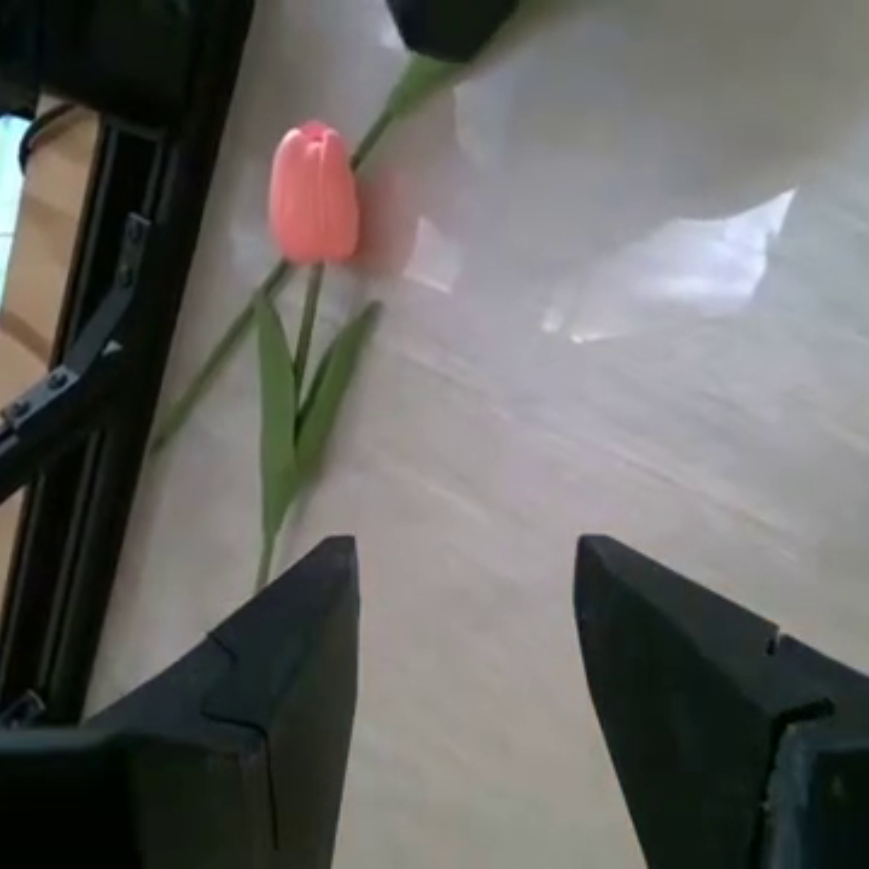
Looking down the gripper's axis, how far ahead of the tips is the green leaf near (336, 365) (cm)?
19 cm.
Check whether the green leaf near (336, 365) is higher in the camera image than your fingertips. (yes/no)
Yes.
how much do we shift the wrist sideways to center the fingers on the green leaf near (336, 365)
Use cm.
Left by 4 cm.
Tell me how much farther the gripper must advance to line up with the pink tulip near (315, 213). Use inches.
7 in.
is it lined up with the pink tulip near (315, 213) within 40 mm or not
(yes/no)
No.
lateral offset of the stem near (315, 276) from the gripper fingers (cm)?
Left by 5 cm.
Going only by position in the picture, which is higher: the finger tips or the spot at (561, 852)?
The finger tips.
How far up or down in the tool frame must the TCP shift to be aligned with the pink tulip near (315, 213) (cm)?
Up by 3 cm.
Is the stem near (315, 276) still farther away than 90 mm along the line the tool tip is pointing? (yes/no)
Yes.
